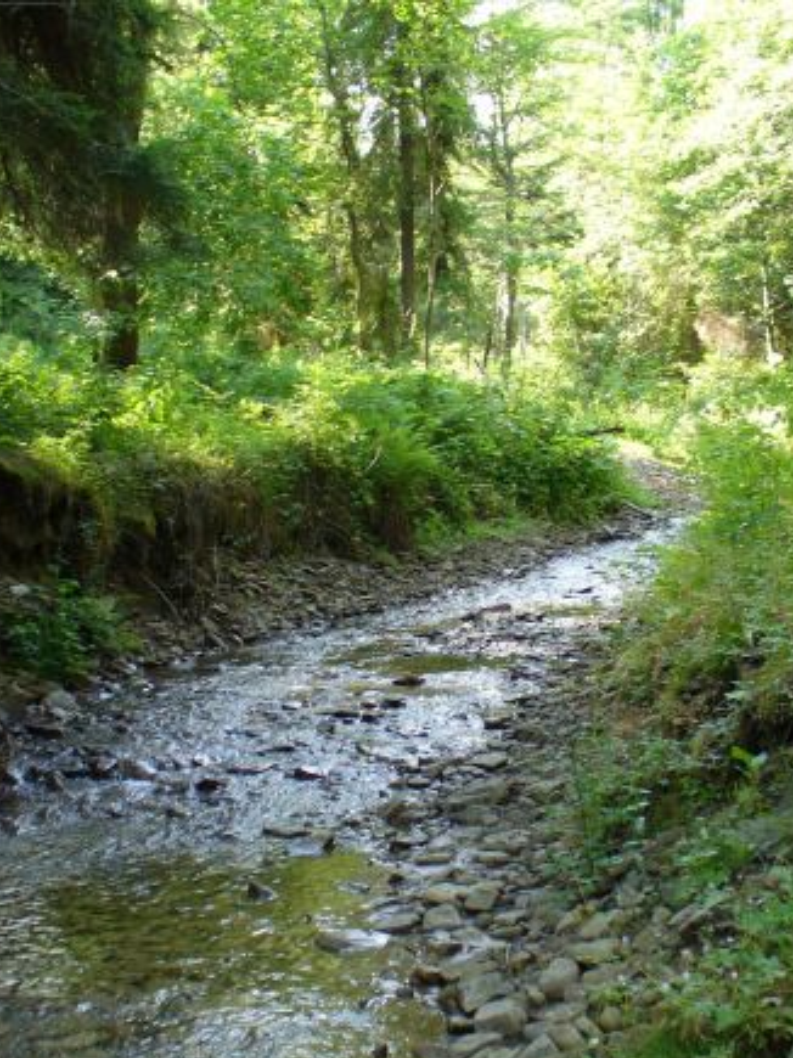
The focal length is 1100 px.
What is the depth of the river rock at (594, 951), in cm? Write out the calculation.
Endpoints: (571, 954), (618, 946)
Real span ≈ 18.3 cm
Span in the image = √((618 - 571)² + (954 - 946)²) = 48 px
Depth = focal length · real span / span in the image = 1100 · 18.3 / 48 = 419.4 cm
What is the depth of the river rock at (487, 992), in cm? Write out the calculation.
Endpoints: (458, 1006), (507, 981)
Real span ≈ 20.9 cm
Span in the image = √((507 - 458)² + (1006 - 981)²) = 55 px
Depth = focal length · real span / span in the image = 1100 · 20.9 / 55 = 418.0 cm
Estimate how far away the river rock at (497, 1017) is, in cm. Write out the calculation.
Endpoints: (472, 1018), (528, 1018)
Real span ≈ 20.1 cm
Span in the image = 528 - 472 = 56 px
Depth = focal length · real span / span in the image = 1100 · 20.1 / 56 = 394.8 cm
